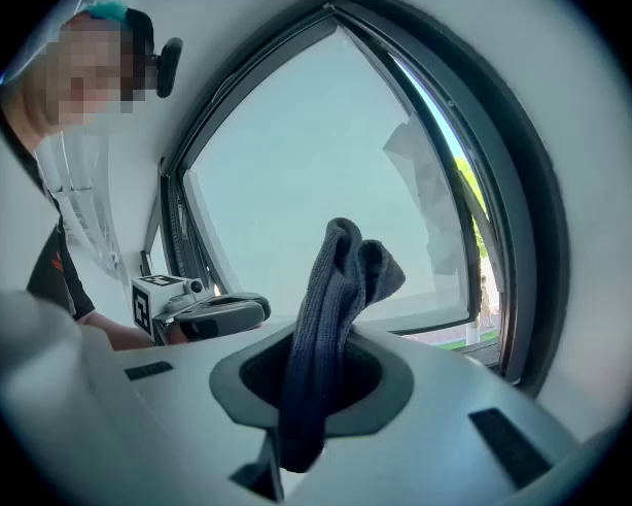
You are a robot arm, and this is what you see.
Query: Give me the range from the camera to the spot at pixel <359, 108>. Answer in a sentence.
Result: From the lens, the spot at pixel <359, 108> is about 24.6 cm away.
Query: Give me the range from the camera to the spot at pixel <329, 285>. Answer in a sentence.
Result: From the lens, the spot at pixel <329, 285> is about 8.4 cm away.
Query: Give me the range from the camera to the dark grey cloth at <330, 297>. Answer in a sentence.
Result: From the lens, the dark grey cloth at <330, 297> is about 8.0 cm away.
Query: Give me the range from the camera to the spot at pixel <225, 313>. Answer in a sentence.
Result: From the lens, the spot at pixel <225, 313> is about 12.8 cm away.
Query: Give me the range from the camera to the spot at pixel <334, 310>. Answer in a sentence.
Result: From the lens, the spot at pixel <334, 310> is about 7.8 cm away.
